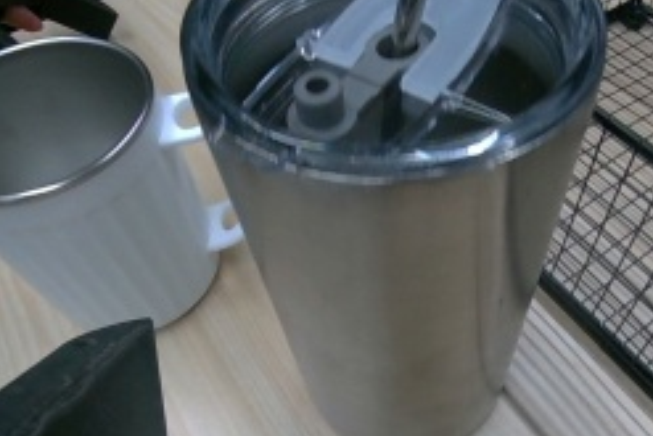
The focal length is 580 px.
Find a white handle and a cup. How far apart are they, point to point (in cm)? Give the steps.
White handle: pixel (226, 239), depth ≈ 26.5 cm
Cup: pixel (43, 136), depth ≈ 23.9 cm
Gap in the image plane ≈ 8.0 cm
Depth gap = 26.5 − 23.9 = 2.6 cm
Distance = √(gap in the image plane² + depth gap²) = √(8.0² + 2.6²) = 8.4 cm
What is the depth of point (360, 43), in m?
0.12
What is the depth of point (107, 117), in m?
0.24
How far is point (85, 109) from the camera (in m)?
0.24
